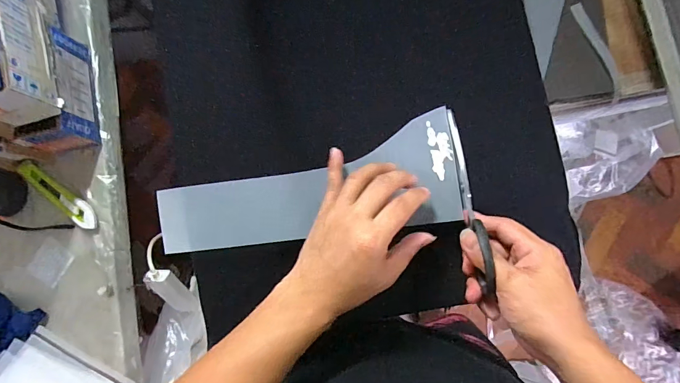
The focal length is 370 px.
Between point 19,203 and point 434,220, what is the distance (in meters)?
0.623

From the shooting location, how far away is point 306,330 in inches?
11.83

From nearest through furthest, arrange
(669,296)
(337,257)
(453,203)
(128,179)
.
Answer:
(337,257) < (453,203) < (128,179) < (669,296)

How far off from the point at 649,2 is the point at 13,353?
0.912 meters

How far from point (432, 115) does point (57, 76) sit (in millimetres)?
489

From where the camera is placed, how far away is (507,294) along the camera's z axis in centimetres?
29.2

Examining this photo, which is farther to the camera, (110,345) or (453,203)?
(110,345)

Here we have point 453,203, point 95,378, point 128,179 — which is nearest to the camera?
point 453,203

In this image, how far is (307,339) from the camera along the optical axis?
0.994 ft

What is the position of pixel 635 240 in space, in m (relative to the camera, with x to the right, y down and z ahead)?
(0.970, 0.161, 1.209)

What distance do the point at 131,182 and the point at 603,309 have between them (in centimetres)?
139.3

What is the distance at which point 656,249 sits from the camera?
1.195m

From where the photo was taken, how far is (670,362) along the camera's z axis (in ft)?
3.907

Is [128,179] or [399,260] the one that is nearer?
[399,260]

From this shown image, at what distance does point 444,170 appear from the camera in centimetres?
36.8

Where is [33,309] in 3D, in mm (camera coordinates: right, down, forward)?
(-460, 178, 553)

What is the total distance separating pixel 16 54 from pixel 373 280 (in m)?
0.484

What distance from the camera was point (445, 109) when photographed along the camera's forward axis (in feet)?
1.233

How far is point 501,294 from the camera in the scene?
0.979 ft

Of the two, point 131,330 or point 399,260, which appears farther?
point 131,330

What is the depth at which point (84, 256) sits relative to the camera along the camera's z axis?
545 millimetres

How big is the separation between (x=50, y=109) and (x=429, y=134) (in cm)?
46.9

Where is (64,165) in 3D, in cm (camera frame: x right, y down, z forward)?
(-42.2, -4.0, 56.4)
